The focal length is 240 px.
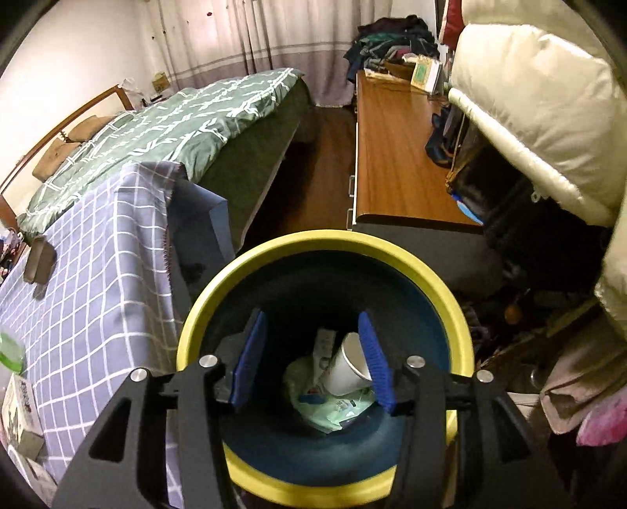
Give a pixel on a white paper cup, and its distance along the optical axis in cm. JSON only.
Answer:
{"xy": [345, 371], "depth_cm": 27.7}

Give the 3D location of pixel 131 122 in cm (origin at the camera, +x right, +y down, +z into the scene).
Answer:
(-152.0, -113.1, 136.7)

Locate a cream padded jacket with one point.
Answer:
[540,101]

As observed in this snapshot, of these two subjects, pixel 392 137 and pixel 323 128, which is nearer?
pixel 392 137

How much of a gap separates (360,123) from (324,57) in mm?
1978

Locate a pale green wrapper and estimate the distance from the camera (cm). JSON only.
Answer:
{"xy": [332, 409], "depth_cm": 30.5}

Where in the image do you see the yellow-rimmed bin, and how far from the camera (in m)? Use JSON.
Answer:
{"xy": [442, 290], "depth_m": 0.178}

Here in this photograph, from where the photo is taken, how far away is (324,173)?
5.127 ft

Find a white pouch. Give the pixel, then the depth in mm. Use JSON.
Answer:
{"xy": [324, 346], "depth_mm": 322}

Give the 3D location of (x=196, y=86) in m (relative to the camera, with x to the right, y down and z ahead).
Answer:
(-1.406, -2.073, 2.156)

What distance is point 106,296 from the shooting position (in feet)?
0.482

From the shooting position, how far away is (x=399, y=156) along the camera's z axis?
21.08 inches

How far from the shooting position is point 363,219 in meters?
0.429

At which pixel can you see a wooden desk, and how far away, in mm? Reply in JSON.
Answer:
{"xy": [395, 156], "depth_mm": 535}

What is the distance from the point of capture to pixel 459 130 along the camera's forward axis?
0.386 metres

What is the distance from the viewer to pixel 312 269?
24.3 cm

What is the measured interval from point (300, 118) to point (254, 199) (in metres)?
0.907

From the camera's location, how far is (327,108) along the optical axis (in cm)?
233.6

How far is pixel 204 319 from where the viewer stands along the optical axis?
0.623ft

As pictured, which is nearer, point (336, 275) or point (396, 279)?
point (396, 279)

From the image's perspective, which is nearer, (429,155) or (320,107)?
(429,155)

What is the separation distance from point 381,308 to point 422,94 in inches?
47.64

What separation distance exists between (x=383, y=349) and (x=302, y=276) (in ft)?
0.557
